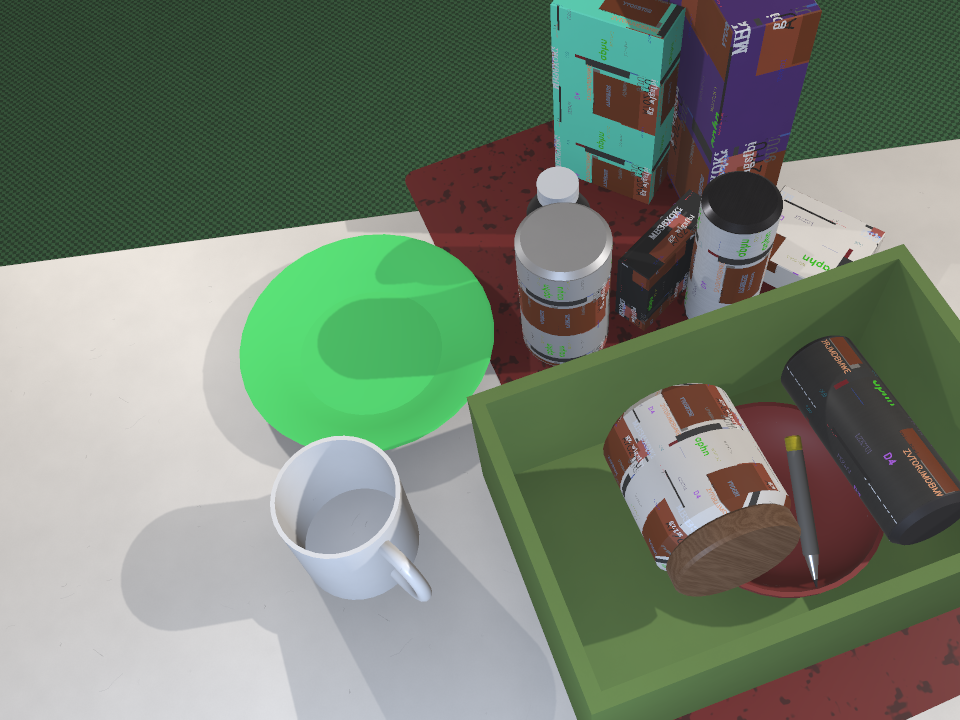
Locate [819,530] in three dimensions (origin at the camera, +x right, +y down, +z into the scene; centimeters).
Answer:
(22.8, 11.5, 66.3)

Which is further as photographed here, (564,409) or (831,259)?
(831,259)

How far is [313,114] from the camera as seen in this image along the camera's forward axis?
7.248ft

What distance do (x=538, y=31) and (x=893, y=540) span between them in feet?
6.234

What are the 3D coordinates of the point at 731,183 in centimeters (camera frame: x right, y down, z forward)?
(16.7, -11.7, 65.7)

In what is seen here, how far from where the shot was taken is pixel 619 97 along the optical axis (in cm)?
73.8

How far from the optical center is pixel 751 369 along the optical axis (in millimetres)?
696

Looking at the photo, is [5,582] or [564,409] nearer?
[564,409]

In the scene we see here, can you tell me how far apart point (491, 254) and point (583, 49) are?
0.180 metres

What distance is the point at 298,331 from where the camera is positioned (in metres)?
0.782

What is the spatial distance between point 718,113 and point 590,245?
13.4cm

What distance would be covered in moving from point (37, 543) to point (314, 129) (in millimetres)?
1605

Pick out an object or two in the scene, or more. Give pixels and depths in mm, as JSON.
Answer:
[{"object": "can", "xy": [873, 440], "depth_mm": 600}, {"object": "box", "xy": [615, 90], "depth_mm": 734}]

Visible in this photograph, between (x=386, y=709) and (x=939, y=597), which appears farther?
(x=386, y=709)

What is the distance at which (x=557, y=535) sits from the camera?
68.1 cm

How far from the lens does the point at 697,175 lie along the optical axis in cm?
76.1

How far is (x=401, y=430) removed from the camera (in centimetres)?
71.7

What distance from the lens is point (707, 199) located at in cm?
65.3
